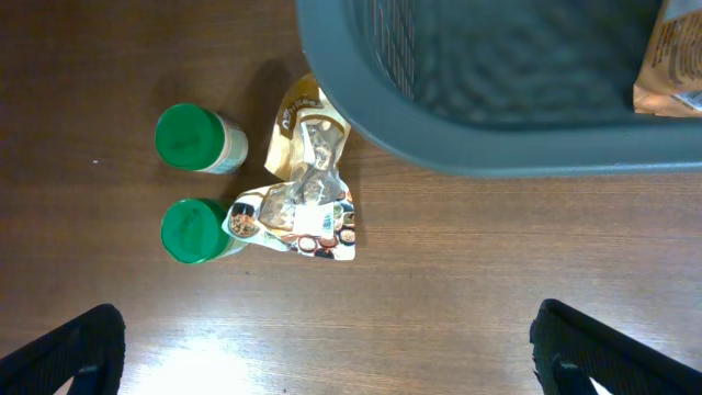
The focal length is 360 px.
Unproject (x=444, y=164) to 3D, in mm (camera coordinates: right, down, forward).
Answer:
(31, -11, 119)

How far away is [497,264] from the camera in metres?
0.379

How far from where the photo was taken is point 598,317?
360 mm

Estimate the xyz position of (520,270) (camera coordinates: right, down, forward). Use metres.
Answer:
(0.177, 0.076, 0.374)

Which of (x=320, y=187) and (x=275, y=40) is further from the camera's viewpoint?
(x=275, y=40)

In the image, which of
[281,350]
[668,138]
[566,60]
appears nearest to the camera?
[668,138]

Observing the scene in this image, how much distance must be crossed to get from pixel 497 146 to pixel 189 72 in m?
0.444

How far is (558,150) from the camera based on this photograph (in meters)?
0.112

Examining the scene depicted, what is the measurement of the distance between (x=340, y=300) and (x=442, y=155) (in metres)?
0.322

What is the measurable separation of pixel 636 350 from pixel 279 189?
338 mm

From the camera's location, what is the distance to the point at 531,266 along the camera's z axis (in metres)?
0.372

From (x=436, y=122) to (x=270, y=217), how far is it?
0.281 metres

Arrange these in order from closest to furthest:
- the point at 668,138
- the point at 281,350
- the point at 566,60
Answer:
1. the point at 668,138
2. the point at 566,60
3. the point at 281,350

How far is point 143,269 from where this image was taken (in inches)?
18.05

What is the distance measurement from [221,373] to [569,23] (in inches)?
21.83

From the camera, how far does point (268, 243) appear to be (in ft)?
1.238

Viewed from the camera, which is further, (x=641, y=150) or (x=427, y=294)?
(x=427, y=294)

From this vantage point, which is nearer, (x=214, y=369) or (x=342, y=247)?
(x=342, y=247)

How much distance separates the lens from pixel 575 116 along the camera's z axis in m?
0.352

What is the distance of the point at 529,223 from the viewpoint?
373mm

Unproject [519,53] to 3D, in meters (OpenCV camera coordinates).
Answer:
(0.172, -0.149, 0.364)

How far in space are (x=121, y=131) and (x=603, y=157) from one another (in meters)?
0.531

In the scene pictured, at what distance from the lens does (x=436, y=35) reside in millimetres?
377
